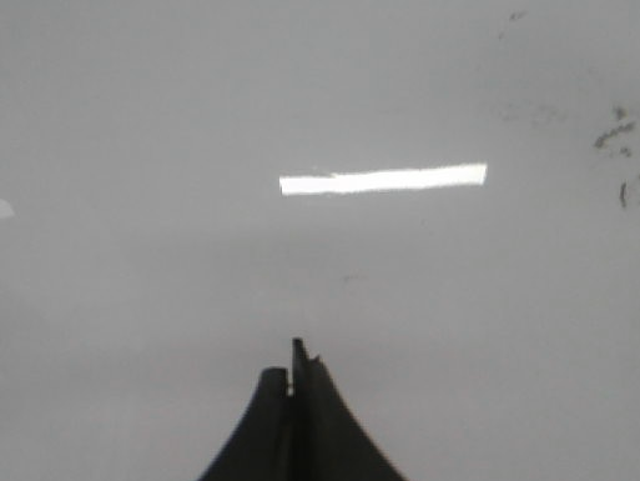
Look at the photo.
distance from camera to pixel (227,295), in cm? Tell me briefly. Seen from the camera, pixel (227,295) lies at a depth of 36.5 centimeters.
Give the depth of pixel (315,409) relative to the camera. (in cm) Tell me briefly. The distance between the lens and pixel (315,409) is 9.5 centimeters.
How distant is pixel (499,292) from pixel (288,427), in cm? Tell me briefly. Pixel (288,427) and pixel (499,292) sit about 29.0 centimeters from each other.
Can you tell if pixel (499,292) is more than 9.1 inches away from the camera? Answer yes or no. yes
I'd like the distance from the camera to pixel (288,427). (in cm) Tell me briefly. In camera coordinates, pixel (288,427) has a depth of 9.3 centimeters.
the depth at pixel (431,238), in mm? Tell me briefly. Pixel (431,238) has a depth from the camera of 361 millimeters.
